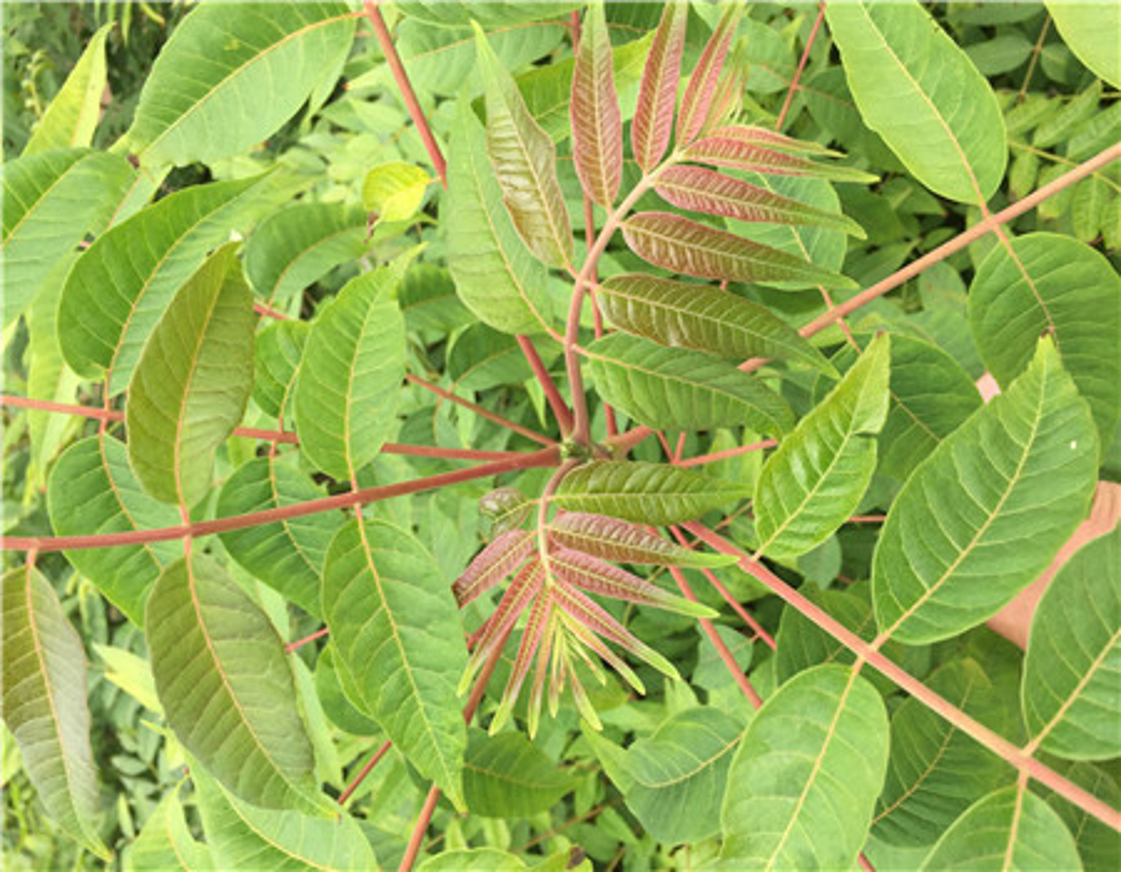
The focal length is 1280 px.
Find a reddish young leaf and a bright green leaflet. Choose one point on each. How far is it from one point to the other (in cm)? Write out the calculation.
Reddish young leaf: at (716, 252), depth: about 37.6 cm
Bright green leaflet: at (987, 509), depth: about 34.6 cm
Offset in the image plane: about 10.1 cm
Depth offset = 37.6 - 34.6 = 3.0 cm
Distance = sqrt(offset in the image plane^2 + depth offset^2) = sqrt(10.1^2 + 3.0^2) = 10.5 cm
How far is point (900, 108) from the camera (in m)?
0.395
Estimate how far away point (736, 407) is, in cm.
40.4
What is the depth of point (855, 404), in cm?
36.2
